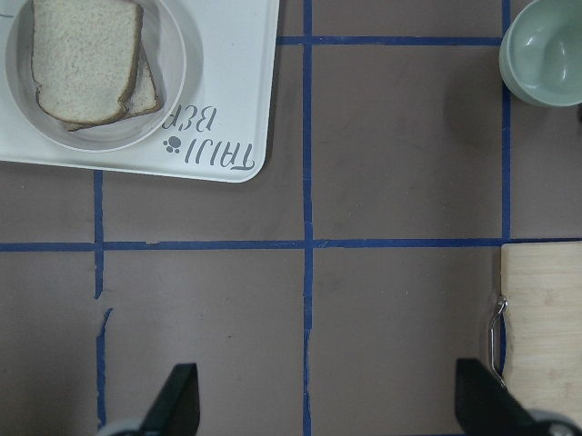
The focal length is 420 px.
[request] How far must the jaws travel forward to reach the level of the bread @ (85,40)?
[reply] 0.300 m
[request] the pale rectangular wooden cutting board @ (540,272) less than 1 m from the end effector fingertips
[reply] Yes
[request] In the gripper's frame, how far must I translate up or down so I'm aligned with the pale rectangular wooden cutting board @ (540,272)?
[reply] 0.043 m down
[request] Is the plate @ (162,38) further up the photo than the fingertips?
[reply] Yes
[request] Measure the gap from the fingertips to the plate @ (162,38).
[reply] 0.448 m
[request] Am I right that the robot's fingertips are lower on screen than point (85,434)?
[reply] No
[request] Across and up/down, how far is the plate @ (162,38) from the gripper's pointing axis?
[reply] 0.163 m left and 0.226 m up
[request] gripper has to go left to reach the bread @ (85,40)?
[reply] Yes
